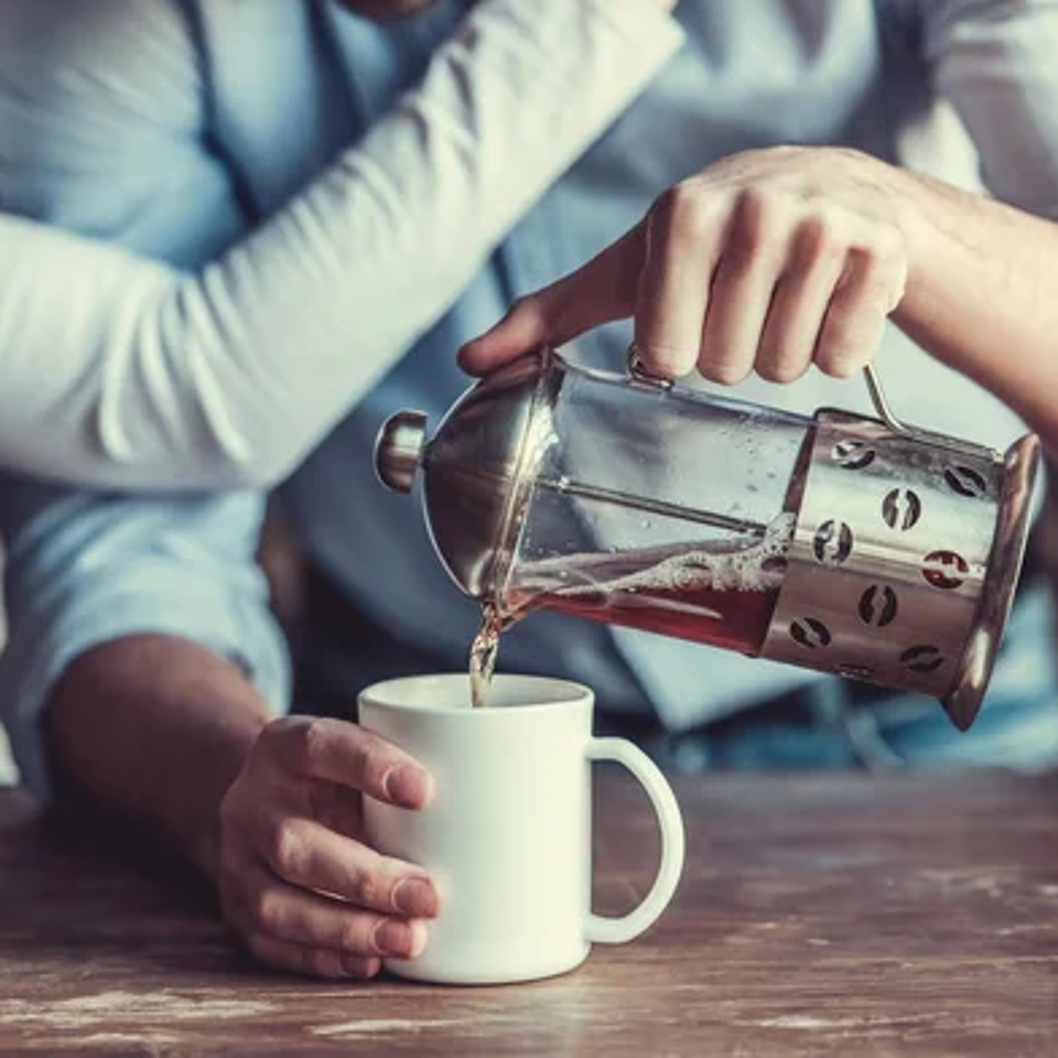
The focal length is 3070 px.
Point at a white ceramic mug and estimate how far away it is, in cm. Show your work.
Location: (508, 824)
Endpoints: (460, 676), (560, 972)
Size in pixels = √((560 − 460)² + (972 − 676)²) = 312 px
True size ≈ 10.4 cm
Depth = focal length × true size ÷ size in pixels = 3070 × 10.4 ÷ 312 = 102.3 cm
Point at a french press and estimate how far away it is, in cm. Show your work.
Location: (727, 519)
Endpoints: (376, 449), (1013, 578)
Size in pixels = √((1013 − 376)² + (578 − 449)²) = 650 px
True size ≈ 21.8 cm
Depth = focal length × true size ÷ size in pixels = 3070 × 21.8 ÷ 650 = 103.0 cm
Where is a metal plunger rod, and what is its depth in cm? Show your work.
Location: (654, 506)
Endpoints: (538, 479), (765, 533)
Size in pixels = √((765 − 538)² + (533 − 479)²) = 233 px
True size ≈ 7.9 cm
Depth = focal length × true size ÷ size in pixels = 3070 × 7.9 ÷ 233 = 104.1 cm
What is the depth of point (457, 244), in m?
1.27
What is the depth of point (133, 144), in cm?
137.3
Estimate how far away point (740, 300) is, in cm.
102.2
